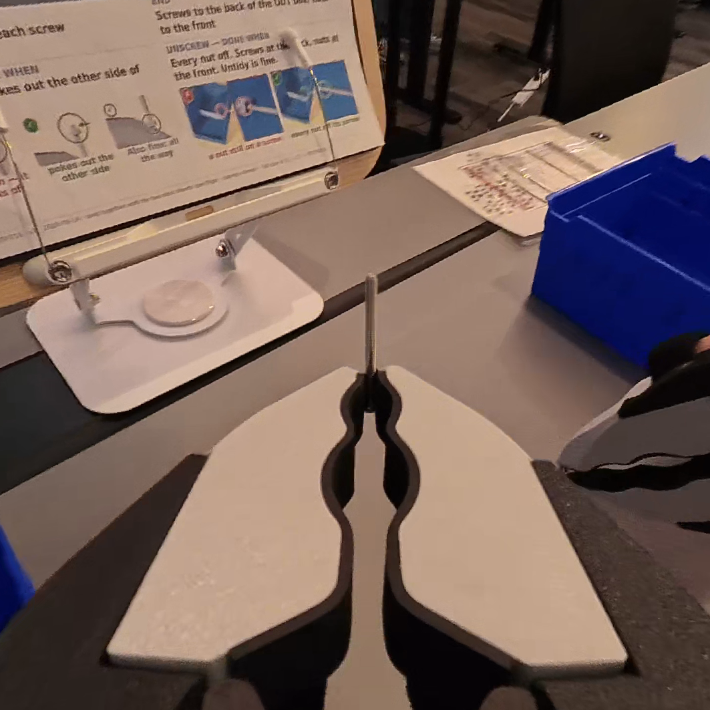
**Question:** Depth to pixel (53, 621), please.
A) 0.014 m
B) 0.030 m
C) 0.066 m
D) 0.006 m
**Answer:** C)

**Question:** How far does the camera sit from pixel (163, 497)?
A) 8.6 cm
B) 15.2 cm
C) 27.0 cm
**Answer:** A)

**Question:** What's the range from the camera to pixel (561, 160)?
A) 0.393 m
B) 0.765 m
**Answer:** B)

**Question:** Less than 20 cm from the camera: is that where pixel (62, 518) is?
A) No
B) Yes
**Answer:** A)

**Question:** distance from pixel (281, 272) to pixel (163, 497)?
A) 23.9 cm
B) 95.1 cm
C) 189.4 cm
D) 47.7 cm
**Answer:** D)

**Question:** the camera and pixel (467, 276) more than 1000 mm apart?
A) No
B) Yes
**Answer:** A)

